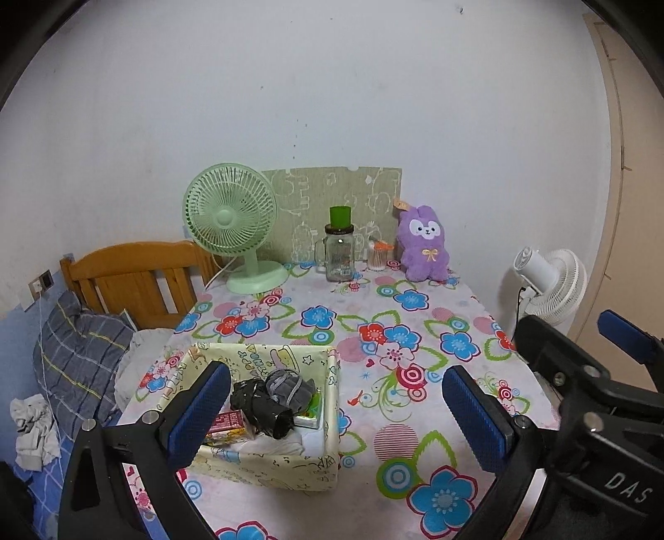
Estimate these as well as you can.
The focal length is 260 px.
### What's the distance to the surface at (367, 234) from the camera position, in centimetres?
Approximately 74.0 centimetres.

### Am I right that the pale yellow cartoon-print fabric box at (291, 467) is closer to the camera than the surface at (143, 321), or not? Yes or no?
Yes.

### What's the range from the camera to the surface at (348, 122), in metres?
It's roughly 0.579 metres from the lens.

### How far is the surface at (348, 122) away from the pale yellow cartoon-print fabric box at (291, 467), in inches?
That's roughly 28.6 inches.

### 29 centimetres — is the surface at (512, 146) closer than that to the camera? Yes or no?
No.

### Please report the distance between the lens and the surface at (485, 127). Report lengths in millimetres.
Estimated at 561 millimetres.

